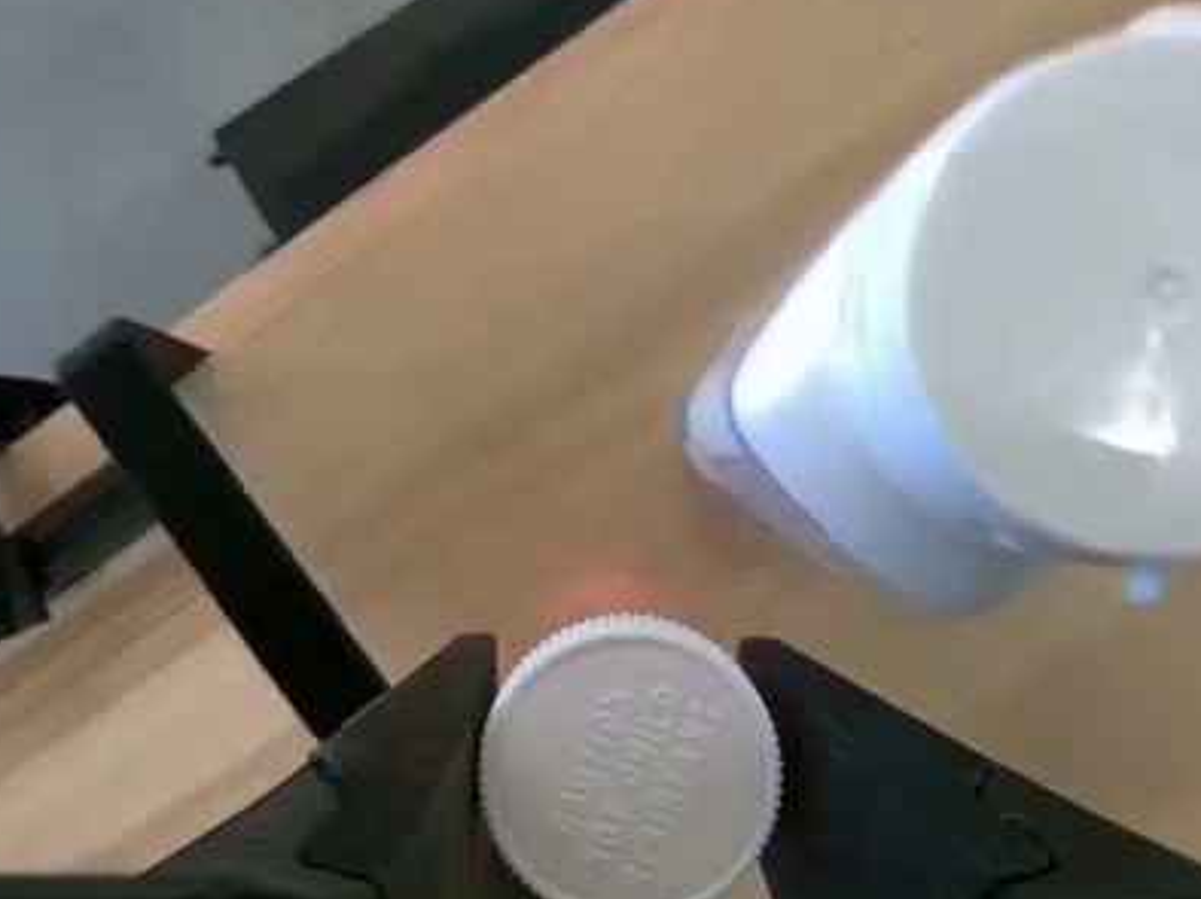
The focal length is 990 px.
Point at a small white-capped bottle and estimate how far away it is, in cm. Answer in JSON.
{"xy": [626, 766], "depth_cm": 9.0}
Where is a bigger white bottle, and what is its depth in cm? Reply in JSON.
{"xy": [1086, 306], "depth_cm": 7.1}
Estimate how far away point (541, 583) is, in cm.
15.6
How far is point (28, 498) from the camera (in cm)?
29.4
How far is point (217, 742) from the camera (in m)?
0.31
